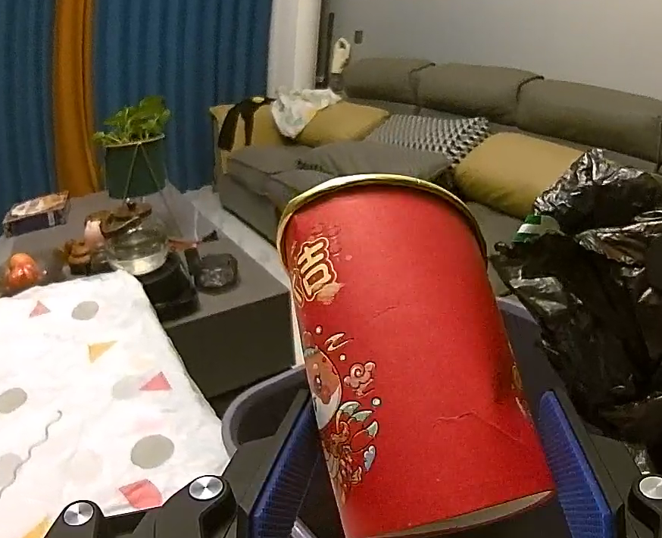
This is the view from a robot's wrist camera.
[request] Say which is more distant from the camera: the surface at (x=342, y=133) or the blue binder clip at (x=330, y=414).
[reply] Can't see any blue binder clip.
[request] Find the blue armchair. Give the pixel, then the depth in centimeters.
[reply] No blue armchair visible.
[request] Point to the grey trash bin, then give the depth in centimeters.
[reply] (x=256, y=411), 24.4 centimetres
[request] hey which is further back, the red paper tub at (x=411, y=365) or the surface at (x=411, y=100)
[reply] surface at (x=411, y=100)
